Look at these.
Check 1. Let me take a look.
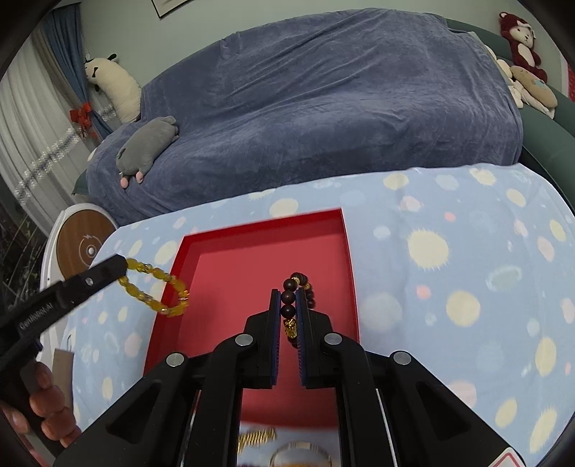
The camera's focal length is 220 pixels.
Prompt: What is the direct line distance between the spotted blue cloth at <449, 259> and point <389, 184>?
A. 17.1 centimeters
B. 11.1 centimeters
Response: A. 17.1 centimeters

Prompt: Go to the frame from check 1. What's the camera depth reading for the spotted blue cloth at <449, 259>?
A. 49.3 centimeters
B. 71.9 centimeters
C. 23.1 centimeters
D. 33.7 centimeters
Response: C. 23.1 centimeters

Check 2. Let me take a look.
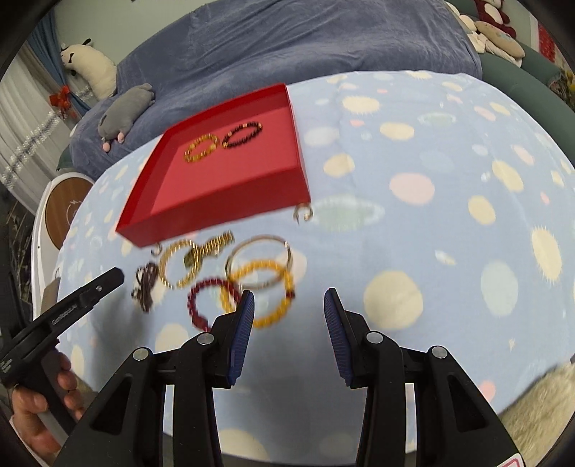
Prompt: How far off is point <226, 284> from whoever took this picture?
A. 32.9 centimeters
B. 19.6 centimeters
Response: B. 19.6 centimeters

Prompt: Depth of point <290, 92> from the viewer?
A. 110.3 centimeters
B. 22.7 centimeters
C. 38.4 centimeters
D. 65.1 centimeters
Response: C. 38.4 centimeters

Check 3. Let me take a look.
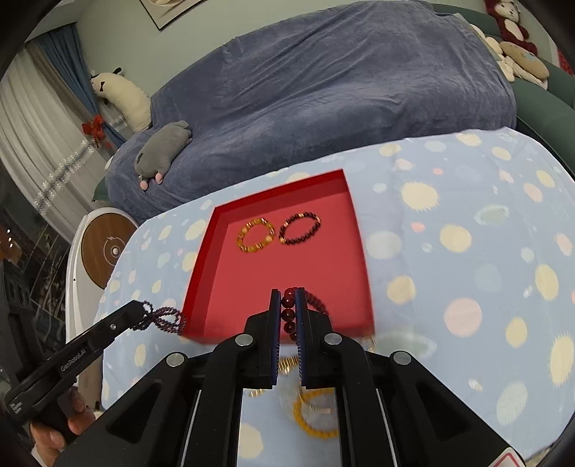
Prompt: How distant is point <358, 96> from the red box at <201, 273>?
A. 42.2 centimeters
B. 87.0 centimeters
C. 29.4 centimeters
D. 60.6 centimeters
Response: B. 87.0 centimeters

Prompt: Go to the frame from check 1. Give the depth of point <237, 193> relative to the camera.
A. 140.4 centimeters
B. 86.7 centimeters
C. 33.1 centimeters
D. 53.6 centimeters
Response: B. 86.7 centimeters

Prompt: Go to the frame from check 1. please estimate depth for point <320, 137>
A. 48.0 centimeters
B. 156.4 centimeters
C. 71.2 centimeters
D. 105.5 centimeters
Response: C. 71.2 centimeters

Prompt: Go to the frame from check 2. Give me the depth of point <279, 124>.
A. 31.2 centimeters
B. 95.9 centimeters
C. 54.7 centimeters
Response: A. 31.2 centimeters

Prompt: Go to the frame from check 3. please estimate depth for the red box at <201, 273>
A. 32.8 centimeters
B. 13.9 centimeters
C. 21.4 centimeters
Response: A. 32.8 centimeters

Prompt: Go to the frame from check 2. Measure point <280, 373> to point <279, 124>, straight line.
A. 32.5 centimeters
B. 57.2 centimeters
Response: A. 32.5 centimeters

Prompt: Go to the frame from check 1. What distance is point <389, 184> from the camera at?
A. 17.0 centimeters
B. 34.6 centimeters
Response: B. 34.6 centimeters

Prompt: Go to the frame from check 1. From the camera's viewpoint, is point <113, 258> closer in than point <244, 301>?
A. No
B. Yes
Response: B. Yes

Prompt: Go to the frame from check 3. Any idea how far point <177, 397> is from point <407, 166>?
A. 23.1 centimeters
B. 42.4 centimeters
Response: B. 42.4 centimeters

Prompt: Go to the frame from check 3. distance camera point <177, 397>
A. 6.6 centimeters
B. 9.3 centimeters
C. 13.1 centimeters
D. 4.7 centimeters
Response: D. 4.7 centimeters

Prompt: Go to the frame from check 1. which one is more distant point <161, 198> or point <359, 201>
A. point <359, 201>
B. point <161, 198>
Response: B. point <161, 198>

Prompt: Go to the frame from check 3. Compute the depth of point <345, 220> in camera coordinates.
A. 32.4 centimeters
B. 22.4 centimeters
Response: A. 32.4 centimeters

